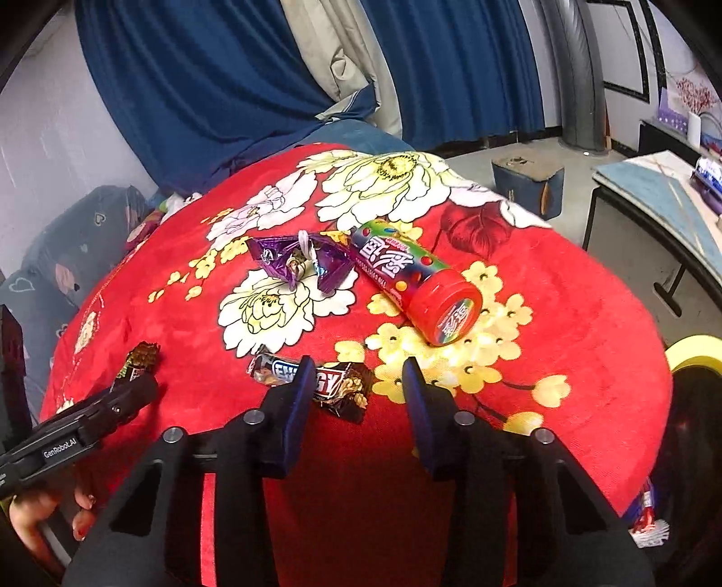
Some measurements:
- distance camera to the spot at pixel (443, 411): 8.1 centimetres
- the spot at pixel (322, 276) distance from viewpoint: 17.9 centimetres
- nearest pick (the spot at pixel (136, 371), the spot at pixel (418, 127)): The spot at pixel (136, 371)
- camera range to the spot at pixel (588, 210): 93.8 centimetres
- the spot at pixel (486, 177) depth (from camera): 135.5 centimetres
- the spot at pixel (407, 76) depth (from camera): 121.6 centimetres
